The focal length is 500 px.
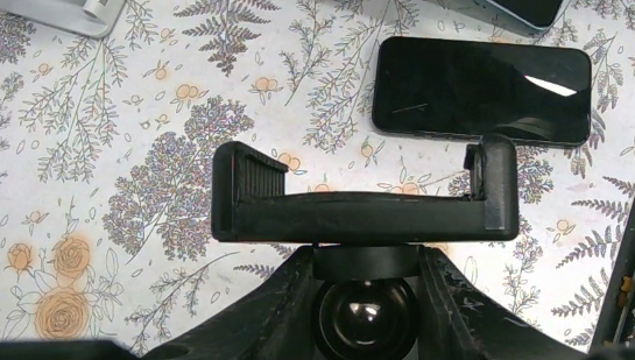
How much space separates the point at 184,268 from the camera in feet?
1.16

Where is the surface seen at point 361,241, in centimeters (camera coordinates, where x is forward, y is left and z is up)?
(11.9, -1.1, -1.5)

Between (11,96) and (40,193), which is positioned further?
(11,96)

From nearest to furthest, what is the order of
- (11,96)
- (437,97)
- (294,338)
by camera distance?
(294,338) < (437,97) < (11,96)

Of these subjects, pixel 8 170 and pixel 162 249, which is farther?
pixel 8 170

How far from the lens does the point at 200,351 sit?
7.4 centimetres

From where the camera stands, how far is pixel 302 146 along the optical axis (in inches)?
14.12

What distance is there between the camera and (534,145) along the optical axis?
1.062 ft

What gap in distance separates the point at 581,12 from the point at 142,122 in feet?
1.08

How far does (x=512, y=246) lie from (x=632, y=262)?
7.9 cm

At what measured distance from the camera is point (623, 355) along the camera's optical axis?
0.03 metres

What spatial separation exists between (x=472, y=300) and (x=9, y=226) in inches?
15.25

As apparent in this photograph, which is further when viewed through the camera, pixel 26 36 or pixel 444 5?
pixel 26 36

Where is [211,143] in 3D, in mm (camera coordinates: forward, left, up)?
(373, 74, 26)

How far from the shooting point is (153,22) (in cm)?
40.9

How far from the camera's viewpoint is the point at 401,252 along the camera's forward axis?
0.12 metres

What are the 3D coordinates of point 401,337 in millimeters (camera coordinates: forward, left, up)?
(120, -21, -39)

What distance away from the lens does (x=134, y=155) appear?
0.38 m

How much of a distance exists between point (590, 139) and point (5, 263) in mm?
419

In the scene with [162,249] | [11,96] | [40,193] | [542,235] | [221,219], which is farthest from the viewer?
[11,96]

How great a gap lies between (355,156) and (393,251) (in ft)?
0.76

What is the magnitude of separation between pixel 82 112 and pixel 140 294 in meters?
0.15

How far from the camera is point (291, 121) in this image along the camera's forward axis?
0.36 m
